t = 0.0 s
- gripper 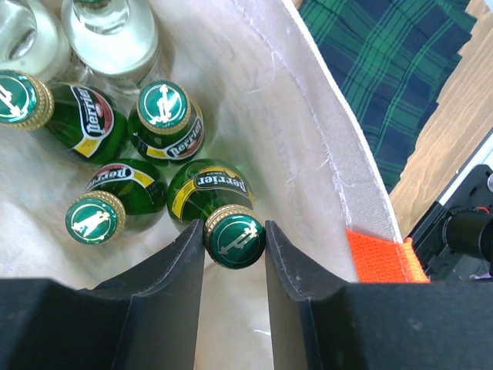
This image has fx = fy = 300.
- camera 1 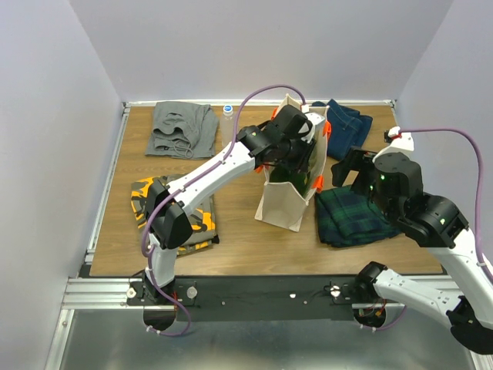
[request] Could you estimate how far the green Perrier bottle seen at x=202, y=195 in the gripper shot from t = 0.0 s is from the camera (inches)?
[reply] 7.2
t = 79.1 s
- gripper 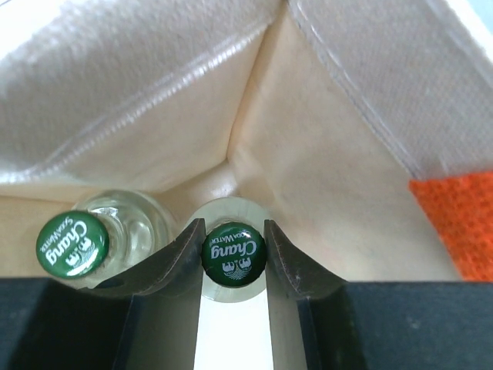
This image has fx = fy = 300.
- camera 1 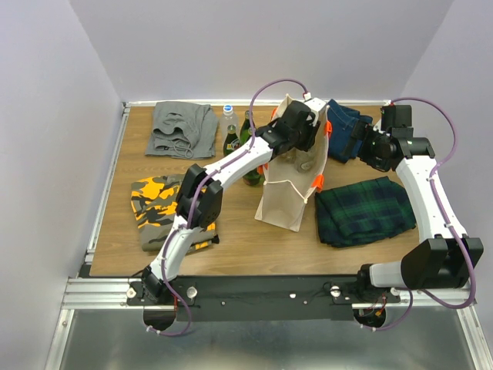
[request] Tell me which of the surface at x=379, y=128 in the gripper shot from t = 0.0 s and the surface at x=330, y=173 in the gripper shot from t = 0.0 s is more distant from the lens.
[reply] surface at x=379, y=128 in the gripper shot from t = 0.0 s
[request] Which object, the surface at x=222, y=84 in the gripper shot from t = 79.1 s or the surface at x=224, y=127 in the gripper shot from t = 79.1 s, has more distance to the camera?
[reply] surface at x=224, y=127 in the gripper shot from t = 79.1 s
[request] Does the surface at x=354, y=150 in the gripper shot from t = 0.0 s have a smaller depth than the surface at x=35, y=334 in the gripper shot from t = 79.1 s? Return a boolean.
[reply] false
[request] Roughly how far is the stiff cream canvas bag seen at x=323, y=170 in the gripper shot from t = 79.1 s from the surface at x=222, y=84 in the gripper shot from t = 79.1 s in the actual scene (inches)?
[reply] 1.6
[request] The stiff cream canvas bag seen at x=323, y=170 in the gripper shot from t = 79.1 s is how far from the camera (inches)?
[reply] 3.8
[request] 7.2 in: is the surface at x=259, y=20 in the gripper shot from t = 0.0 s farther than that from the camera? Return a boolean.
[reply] false
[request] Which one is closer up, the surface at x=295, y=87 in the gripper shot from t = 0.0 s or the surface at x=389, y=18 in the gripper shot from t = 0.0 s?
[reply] surface at x=295, y=87 in the gripper shot from t = 0.0 s
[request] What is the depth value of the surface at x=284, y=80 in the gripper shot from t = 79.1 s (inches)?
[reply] 3.2
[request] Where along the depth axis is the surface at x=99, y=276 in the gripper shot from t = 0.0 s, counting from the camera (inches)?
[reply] 8.5
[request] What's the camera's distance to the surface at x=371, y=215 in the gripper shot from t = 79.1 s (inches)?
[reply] 3.4
